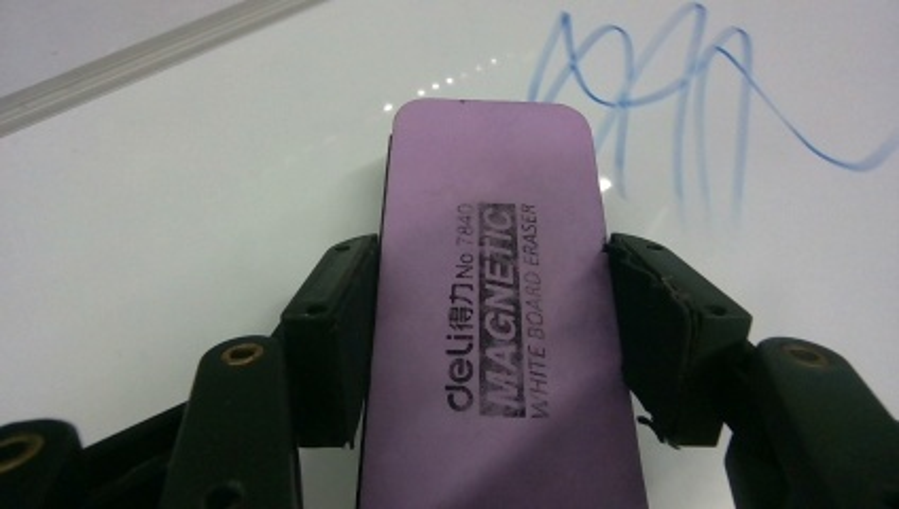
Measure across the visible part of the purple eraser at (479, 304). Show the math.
True size ~ 4.4 cm
Opposite edges: (378, 304), (611, 304)
Size in the image = 611 - 378 = 233 px
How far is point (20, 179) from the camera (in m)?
0.150
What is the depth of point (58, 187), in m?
0.149
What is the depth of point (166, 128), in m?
0.158
